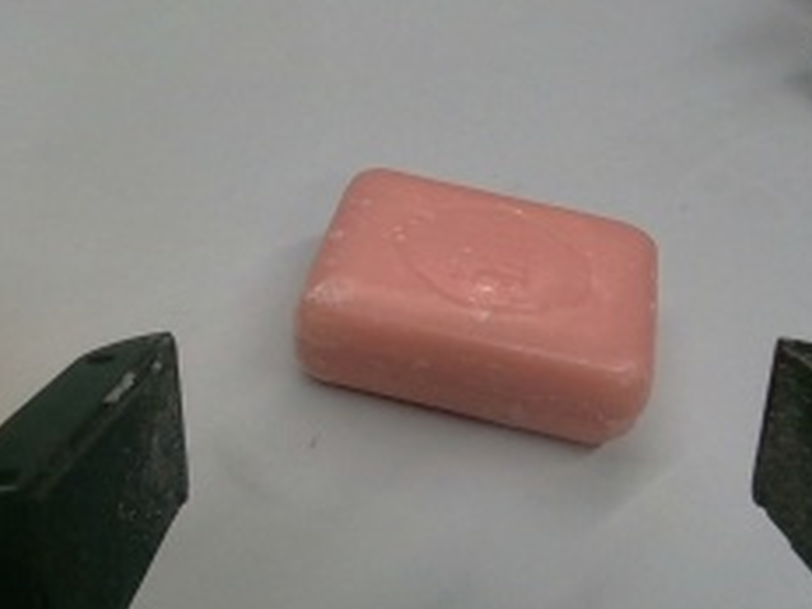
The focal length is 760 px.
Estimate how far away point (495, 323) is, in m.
0.159
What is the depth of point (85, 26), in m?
0.263
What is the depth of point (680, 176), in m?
0.243
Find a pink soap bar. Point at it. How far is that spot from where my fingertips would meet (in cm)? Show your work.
Where the fingertips would meet: pixel (460, 386), depth ≈ 11.4 cm
Pink soap bar: pixel (481, 302), depth ≈ 16.1 cm
Ahead = object depth - fingertip depth = 16.1 - 11.4 = 4.7 cm
Right of the fingertips ≈ 0.8 cm
Down from the fingertips ≈ -1.5 cm
Straight-line distance = sqrt(ahead^2 + right^2 + down^2) = sqrt(4.7^2 + 0.8^2 + (-1.5)^2) = 5.0 cm
